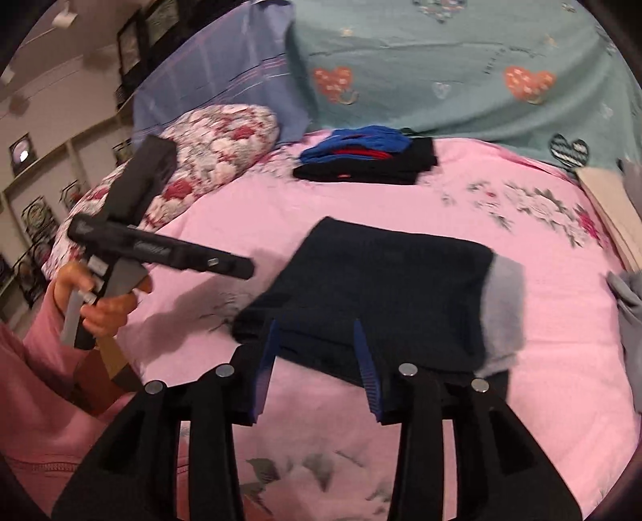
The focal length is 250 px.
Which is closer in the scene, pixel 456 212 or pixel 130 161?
pixel 130 161

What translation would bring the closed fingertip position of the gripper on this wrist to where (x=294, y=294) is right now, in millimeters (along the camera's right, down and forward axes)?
(-23, -5, 108)

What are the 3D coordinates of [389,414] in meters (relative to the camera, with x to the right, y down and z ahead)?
(0.022, 0.047, 0.063)

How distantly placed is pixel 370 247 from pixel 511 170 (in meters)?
0.49

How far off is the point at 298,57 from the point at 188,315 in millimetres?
827

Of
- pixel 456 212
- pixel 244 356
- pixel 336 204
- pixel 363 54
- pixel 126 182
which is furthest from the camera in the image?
pixel 363 54

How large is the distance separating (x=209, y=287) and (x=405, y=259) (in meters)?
0.24

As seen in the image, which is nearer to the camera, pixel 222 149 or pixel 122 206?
pixel 122 206

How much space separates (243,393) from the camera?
70 millimetres

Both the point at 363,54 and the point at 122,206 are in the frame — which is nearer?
the point at 122,206

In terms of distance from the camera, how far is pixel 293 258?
0.28 metres

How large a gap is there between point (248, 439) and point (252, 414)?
0.360 ft

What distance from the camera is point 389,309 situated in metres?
0.18

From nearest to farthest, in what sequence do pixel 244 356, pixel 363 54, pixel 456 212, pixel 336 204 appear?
pixel 244 356, pixel 456 212, pixel 336 204, pixel 363 54

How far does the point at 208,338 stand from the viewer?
223 millimetres

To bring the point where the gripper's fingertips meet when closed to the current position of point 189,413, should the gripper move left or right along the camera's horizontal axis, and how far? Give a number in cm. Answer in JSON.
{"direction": "left", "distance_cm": 4.3}

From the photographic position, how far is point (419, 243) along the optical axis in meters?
0.21

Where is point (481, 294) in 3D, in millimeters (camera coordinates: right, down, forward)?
(122, 24, 153)

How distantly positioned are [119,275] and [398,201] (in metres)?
0.41

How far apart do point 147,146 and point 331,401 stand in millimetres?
253

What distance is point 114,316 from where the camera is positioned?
0.16 m

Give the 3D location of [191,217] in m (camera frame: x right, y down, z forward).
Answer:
(-0.299, -0.107, 0.528)

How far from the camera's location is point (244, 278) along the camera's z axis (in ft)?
0.67

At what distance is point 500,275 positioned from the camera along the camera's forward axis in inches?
6.05

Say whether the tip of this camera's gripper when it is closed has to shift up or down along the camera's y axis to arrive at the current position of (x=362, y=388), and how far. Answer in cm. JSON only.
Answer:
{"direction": "down", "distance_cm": 5.8}

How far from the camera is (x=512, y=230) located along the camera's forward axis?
0.29 m

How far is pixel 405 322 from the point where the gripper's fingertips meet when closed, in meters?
0.08
